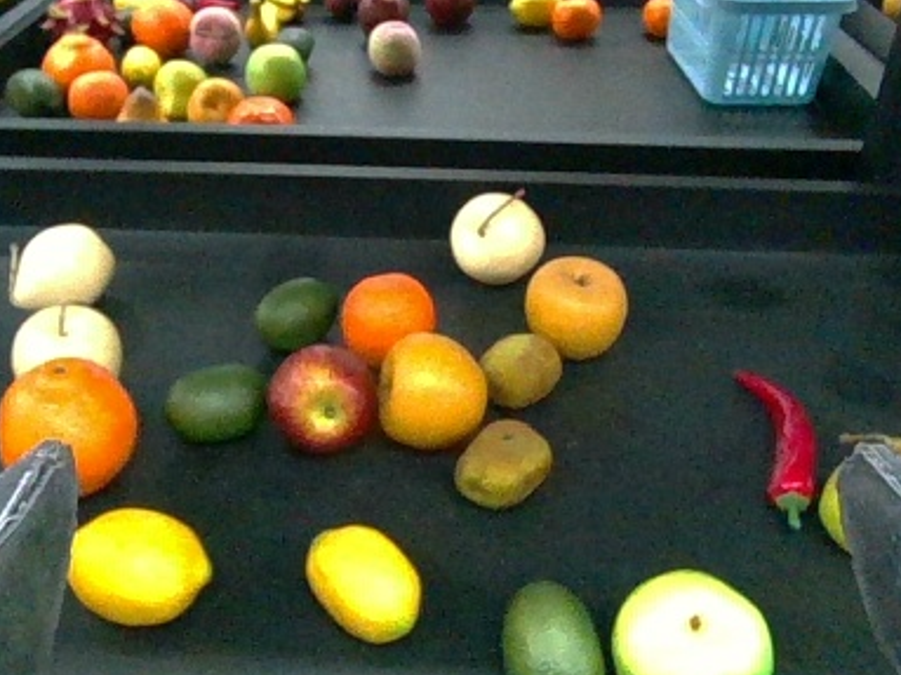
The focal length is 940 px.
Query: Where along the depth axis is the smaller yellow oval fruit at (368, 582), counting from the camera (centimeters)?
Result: 55.6
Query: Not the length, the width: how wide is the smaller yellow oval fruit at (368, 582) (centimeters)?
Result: 5.7
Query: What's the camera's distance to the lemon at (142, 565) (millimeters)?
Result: 556
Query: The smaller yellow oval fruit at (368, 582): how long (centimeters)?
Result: 8.4
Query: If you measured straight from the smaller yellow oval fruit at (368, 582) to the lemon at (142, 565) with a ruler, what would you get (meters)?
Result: 0.135
